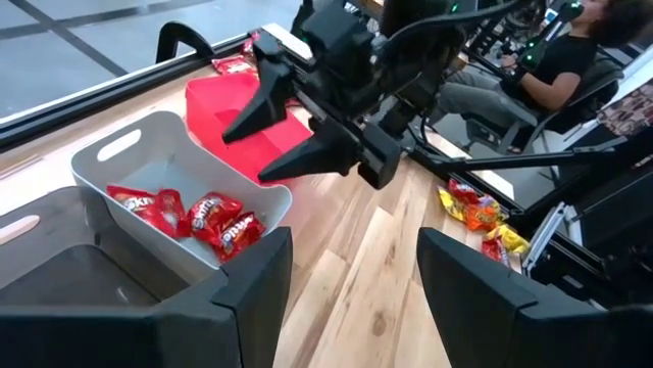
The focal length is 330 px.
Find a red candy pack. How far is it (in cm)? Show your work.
Position in the image: (243, 231)
Opposite edges: (215, 252), (258, 220)
Size in pixels = √((258 - 215)² + (252 - 220)²) = 54 px
Physical size ≈ 6.0 cm
Distance = focal length · physical size / size in pixels = 330 · 6.0 / 54 = 36.7 cm
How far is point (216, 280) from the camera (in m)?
0.068
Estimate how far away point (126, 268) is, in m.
0.336
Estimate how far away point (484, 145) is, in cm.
217.8
